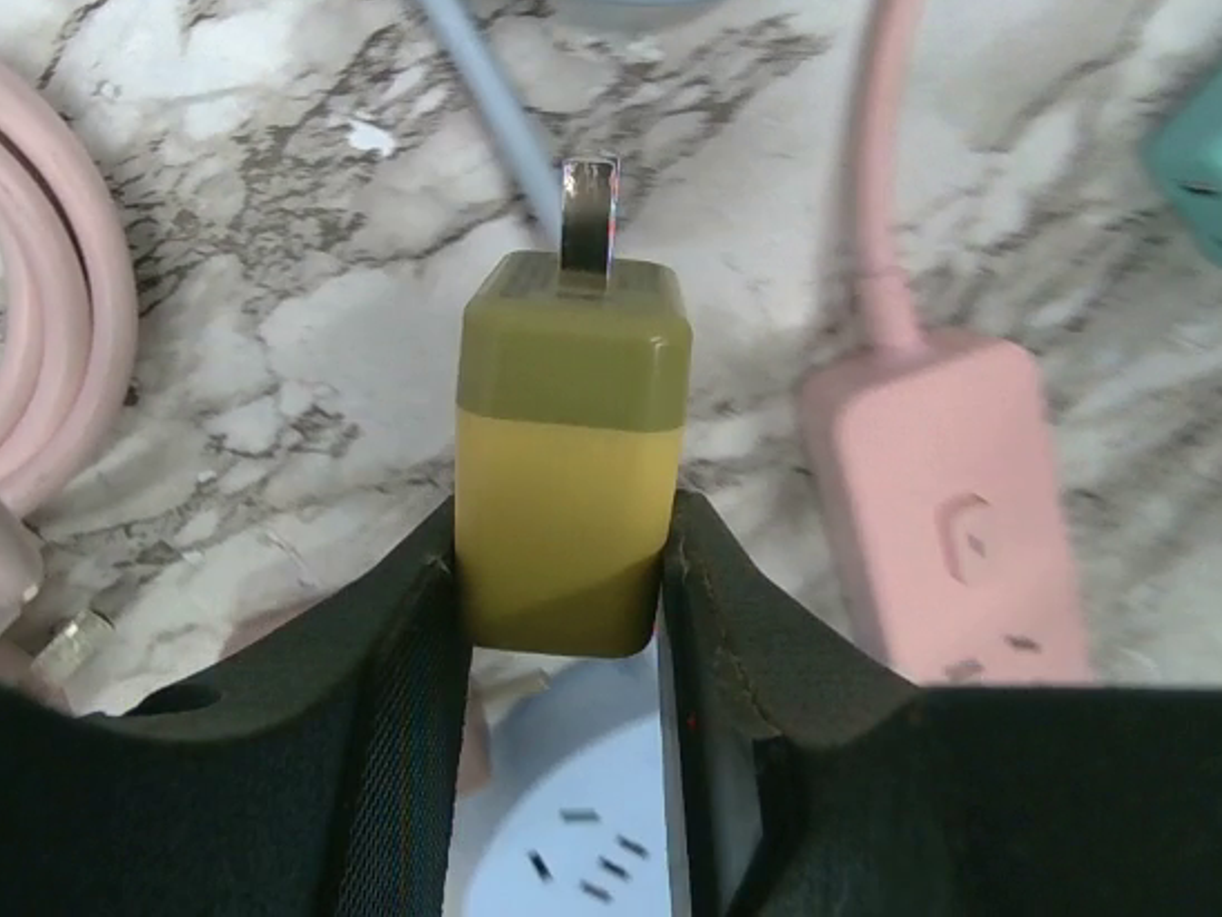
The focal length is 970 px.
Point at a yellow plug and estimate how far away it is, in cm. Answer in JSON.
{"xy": [576, 331], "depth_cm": 10.8}
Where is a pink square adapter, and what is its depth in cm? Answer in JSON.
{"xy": [924, 413], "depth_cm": 18.8}
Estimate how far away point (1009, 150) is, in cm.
20.7
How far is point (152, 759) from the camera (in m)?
0.043
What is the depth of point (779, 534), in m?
0.221
